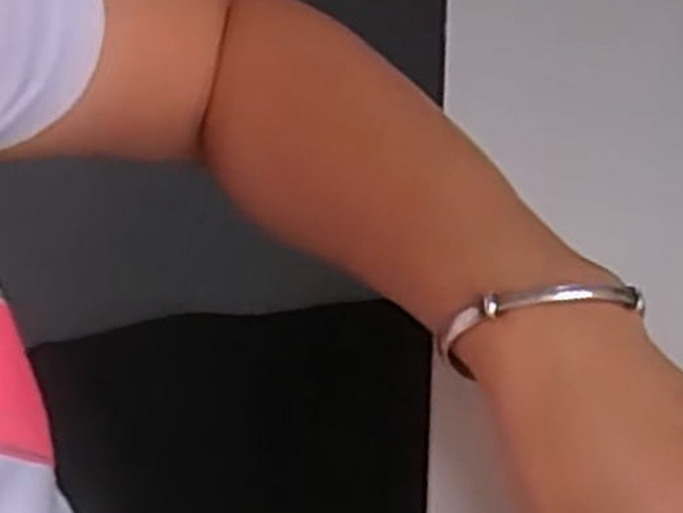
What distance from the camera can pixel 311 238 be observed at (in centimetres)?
38.6

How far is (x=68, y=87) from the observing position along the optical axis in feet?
1.12

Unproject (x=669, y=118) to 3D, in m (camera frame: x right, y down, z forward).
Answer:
(0.273, -0.115, 0.825)

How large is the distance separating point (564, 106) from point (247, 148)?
1.781 feet

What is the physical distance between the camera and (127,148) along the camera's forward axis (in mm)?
412

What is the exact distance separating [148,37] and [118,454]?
0.34 metres

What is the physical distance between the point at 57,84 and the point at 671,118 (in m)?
0.61

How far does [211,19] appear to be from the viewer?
1.283 feet

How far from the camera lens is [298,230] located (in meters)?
0.39

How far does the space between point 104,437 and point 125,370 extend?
0.04 meters

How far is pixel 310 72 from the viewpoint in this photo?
0.37 meters

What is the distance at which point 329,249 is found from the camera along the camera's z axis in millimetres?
382

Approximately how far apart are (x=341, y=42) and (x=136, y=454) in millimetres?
366

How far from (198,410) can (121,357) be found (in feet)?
0.20

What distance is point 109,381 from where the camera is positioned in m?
0.68

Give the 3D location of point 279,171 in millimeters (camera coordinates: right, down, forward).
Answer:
(-21, -30, 371)

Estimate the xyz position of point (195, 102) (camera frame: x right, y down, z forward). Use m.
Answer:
(-0.053, -0.058, 0.399)

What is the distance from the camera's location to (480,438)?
0.34 metres
